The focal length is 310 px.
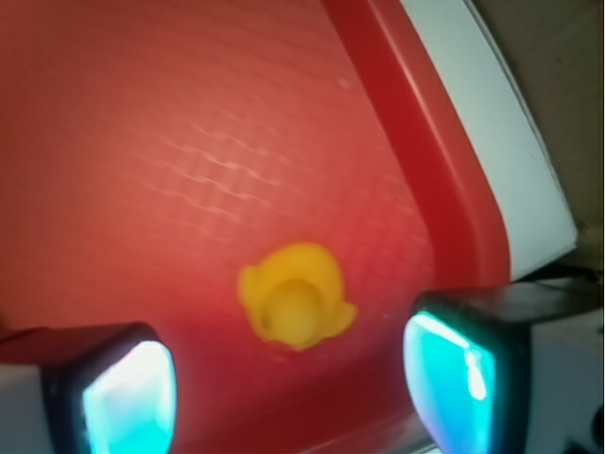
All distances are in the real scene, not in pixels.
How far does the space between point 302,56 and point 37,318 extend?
14.1 centimetres

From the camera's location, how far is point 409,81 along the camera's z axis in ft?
0.32

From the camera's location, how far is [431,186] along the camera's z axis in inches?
4.17

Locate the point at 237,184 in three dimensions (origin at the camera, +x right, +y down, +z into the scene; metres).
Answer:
(-0.018, -0.017, 0.113)

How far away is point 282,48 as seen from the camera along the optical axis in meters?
0.12

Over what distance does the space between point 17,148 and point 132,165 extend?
1.91 inches

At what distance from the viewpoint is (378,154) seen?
11.5 cm

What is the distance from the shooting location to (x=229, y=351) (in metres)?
0.11

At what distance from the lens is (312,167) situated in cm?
11.4

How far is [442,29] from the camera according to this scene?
11.7 cm

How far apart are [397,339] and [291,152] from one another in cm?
7.8

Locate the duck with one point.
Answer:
[296, 306]

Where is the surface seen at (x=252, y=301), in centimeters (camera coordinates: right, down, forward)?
(-1.2, 2.5, 11.1)

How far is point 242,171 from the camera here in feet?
0.37

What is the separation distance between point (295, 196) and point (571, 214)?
0.374 feet
